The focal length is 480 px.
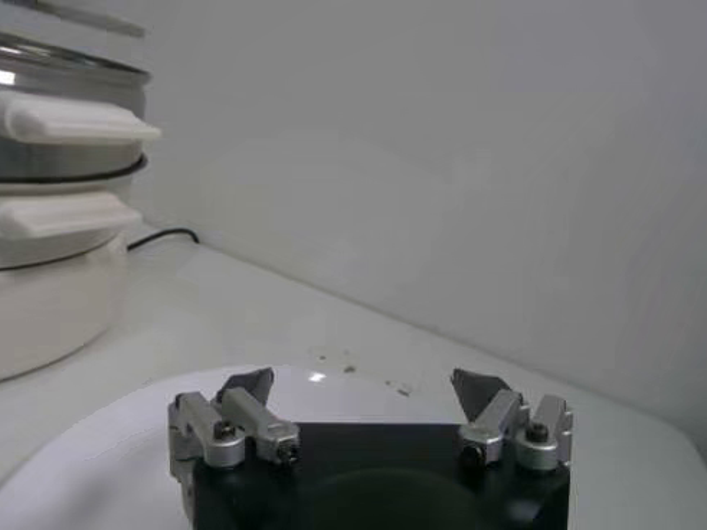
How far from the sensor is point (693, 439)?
523 mm

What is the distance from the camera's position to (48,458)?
250mm

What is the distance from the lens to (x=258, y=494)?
0.435 ft

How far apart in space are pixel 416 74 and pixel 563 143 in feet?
0.56

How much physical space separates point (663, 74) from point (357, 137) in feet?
1.01

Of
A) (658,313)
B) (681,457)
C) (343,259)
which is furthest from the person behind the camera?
(343,259)

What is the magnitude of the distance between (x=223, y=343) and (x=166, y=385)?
0.12 metres

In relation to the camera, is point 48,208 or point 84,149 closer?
point 48,208

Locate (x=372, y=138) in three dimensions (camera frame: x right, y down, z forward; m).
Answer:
(0.021, -0.147, 0.559)

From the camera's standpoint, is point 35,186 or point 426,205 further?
point 426,205

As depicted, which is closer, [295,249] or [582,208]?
[582,208]

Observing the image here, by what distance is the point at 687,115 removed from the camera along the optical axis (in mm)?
456

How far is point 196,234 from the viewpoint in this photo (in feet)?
2.20

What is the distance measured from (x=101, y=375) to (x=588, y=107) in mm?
507

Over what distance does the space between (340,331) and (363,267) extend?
0.340 ft

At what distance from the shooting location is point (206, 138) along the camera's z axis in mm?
633

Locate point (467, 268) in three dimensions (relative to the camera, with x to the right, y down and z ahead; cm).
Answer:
(13.2, 0.4, 55.8)

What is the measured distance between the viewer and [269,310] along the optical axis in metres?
0.54

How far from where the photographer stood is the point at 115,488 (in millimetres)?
259

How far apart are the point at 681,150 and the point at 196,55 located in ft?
1.84

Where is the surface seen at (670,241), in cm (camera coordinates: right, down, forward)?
(31.9, -2.4, 48.5)

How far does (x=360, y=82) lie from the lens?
0.55m

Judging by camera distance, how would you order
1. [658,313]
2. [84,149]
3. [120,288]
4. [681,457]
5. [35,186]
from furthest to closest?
[658,313], [681,457], [120,288], [84,149], [35,186]
